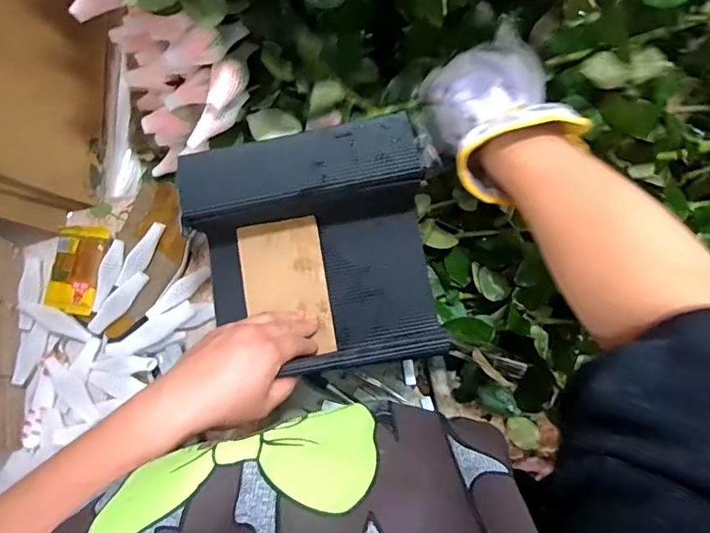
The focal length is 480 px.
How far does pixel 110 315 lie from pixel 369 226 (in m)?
0.343

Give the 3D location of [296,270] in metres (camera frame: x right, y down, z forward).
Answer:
(-0.058, 0.004, 0.471)

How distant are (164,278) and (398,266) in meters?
0.304

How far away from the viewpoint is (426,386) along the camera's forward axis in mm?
574

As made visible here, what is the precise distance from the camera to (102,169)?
2.111ft

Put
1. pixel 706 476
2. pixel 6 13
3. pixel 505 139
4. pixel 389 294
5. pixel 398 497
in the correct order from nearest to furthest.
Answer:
1. pixel 706 476
2. pixel 398 497
3. pixel 505 139
4. pixel 389 294
5. pixel 6 13

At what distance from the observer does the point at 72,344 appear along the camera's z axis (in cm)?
58.9

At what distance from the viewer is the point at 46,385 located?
0.569 metres

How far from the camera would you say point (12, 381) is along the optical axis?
0.564m

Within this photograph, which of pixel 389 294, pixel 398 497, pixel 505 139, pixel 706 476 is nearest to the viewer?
pixel 706 476

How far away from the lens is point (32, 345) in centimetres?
58.7

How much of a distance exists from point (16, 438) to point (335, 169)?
501mm

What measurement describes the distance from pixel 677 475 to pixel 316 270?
0.327 m

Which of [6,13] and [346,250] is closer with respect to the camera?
[346,250]

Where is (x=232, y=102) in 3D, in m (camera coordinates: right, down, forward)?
(-0.129, -0.172, 0.499)

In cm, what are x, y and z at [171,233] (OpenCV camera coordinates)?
(-23.1, -4.2, 59.7)

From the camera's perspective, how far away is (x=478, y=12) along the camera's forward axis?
0.462 metres

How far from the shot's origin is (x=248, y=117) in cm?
53.2

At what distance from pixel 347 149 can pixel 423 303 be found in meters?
0.158

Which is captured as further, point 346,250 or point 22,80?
point 22,80

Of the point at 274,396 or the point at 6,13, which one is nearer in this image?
the point at 274,396

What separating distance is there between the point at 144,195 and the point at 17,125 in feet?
0.552

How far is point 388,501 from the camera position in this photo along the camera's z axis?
0.225 m
